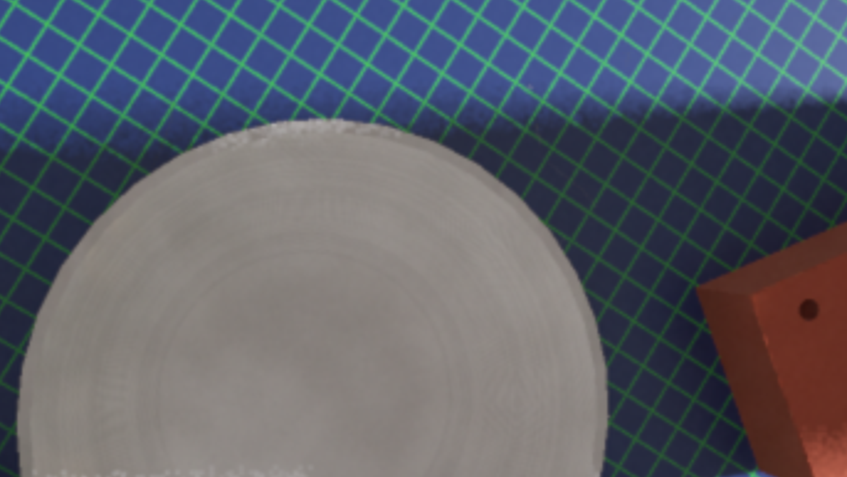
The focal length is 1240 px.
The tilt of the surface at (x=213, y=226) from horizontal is 39°.
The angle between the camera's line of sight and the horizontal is 76°.
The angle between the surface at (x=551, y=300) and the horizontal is 63°.
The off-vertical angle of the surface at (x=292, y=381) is 90°.
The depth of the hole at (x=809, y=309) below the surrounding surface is 0.3 inches.
